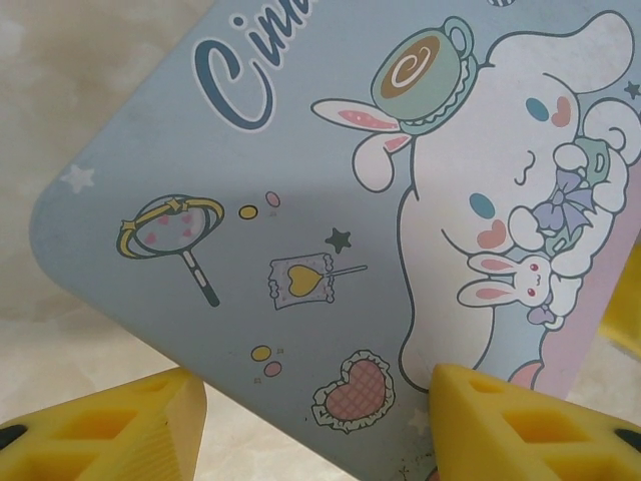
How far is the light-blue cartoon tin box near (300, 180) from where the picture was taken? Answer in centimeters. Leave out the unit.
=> 9.5
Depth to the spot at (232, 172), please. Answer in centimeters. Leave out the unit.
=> 9.6
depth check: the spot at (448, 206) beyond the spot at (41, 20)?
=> no
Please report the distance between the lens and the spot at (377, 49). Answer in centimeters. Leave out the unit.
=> 9.7
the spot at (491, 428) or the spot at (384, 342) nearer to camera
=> spot at (491, 428)
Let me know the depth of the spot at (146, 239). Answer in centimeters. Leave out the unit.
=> 9.3
